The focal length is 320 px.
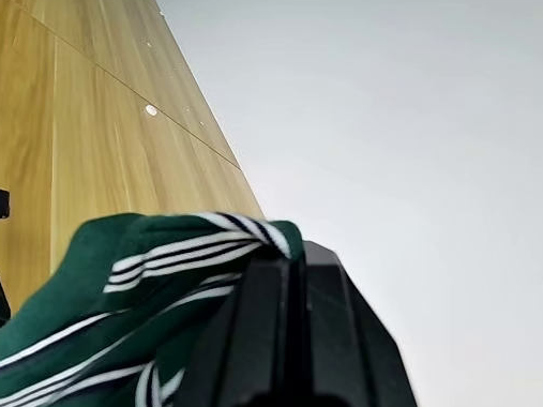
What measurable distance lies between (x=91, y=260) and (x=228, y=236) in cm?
6.2

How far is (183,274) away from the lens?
9.2 cm

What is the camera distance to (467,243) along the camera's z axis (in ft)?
2.057

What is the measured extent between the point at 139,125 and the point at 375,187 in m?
0.494

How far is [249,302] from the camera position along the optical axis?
0.220 feet

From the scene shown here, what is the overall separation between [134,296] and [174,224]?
0.030 m

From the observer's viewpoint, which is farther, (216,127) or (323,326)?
(216,127)

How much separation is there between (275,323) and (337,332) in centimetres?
1.2

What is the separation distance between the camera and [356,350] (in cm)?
6.1

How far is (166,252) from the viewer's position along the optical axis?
3.61 inches

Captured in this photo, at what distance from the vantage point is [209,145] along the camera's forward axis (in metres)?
0.858

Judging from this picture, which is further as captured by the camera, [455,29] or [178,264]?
[455,29]

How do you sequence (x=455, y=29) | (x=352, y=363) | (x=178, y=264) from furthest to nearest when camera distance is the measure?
(x=455, y=29)
(x=178, y=264)
(x=352, y=363)

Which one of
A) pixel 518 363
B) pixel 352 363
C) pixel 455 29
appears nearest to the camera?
pixel 352 363

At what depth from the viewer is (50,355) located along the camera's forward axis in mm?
128

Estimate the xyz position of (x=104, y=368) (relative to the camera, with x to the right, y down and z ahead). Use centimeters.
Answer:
(-5.2, 5.1, 9.7)

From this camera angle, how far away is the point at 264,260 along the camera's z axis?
7.8 centimetres

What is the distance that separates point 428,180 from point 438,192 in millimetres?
31

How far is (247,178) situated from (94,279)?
0.764 metres

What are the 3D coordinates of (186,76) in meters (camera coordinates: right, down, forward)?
(-0.265, -0.395, 1.045)

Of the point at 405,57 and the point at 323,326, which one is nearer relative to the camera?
the point at 323,326

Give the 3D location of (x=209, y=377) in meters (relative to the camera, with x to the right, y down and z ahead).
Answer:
(-0.011, 0.032, 0.058)

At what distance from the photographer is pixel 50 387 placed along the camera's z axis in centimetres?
12.4
